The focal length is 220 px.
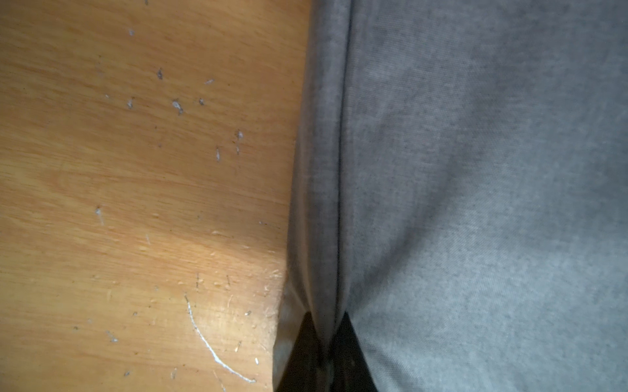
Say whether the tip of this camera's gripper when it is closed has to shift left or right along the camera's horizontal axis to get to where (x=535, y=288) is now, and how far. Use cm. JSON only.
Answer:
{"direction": "right", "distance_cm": 8.8}

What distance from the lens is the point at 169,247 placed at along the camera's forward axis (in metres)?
0.13

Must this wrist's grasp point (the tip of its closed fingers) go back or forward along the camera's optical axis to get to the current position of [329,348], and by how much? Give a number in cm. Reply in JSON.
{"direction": "back", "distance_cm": 2.4}

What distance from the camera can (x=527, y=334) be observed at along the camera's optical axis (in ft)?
0.30

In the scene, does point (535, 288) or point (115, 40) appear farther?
point (115, 40)

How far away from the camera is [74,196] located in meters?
0.12

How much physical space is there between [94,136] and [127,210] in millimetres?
40

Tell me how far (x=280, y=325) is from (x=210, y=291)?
4.8 centimetres

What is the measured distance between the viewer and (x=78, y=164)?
11.9 cm

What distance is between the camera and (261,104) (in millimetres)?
127

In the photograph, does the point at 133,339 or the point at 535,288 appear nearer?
the point at 535,288

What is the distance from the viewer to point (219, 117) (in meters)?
0.12

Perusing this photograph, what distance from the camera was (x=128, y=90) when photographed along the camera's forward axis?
4.66 inches

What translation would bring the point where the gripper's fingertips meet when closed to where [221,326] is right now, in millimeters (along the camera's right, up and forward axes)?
(-59, -26, 41)

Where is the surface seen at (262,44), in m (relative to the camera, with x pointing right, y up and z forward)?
(-0.030, 0.080, 0.124)

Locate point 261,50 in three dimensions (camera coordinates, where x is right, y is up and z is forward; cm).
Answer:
(-3.1, 7.7, 12.5)

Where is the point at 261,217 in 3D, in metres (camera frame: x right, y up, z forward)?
(-0.033, -0.012, 0.133)

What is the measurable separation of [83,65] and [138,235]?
0.09m

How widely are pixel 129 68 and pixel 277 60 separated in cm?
7.9

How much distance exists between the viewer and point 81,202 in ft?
0.40

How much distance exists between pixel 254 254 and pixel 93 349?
10.7 centimetres

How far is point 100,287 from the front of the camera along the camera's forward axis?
125 millimetres

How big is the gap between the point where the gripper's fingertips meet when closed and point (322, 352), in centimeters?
2.6

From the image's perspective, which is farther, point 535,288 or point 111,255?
point 111,255

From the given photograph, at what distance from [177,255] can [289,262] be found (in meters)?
0.07
